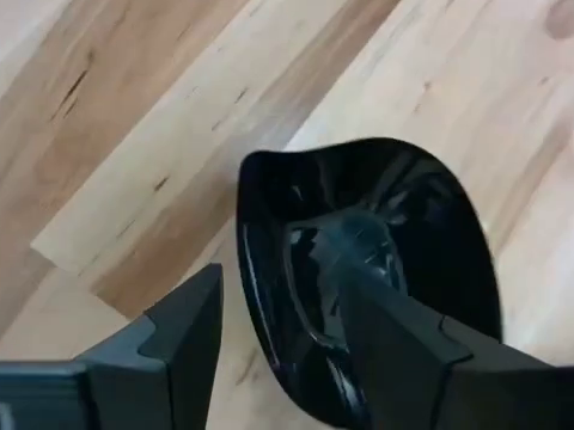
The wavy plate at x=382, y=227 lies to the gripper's right.
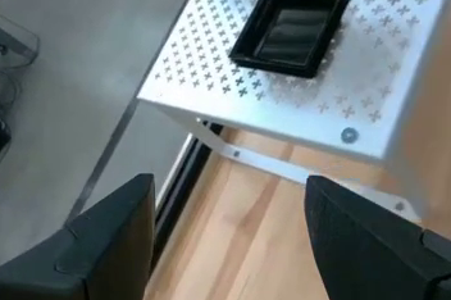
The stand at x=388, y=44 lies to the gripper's right.
